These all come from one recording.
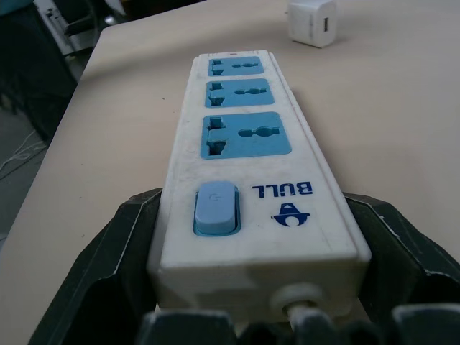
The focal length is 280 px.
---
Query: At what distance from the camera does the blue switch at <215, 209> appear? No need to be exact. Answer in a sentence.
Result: Its depth is about 7 cm.
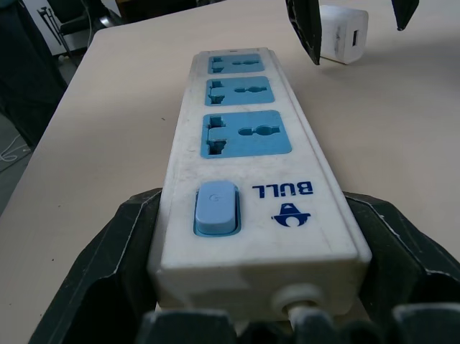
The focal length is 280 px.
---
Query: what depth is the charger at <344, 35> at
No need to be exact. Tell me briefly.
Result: Depth: 22 cm.
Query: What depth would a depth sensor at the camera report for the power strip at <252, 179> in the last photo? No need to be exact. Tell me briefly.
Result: Depth: 8 cm.
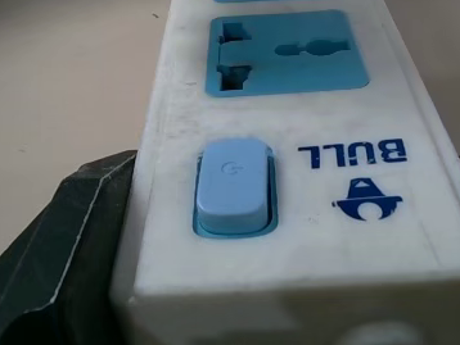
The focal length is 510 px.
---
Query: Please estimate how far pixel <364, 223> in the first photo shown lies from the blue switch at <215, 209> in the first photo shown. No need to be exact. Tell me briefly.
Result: Somewhere around 4 cm.
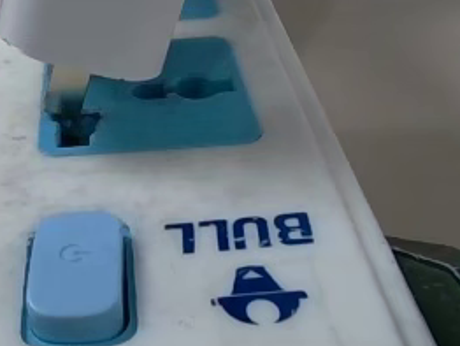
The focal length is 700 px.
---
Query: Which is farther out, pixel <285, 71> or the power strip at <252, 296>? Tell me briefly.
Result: Probably pixel <285, 71>.
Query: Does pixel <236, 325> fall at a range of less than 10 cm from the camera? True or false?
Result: True
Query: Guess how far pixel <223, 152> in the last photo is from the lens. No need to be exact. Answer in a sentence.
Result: Pixel <223, 152> in the last photo sits about 9 cm away.
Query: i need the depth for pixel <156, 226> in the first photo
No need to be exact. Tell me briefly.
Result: 7 cm.
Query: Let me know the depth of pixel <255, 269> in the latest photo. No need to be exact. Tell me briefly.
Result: Depth: 8 cm.
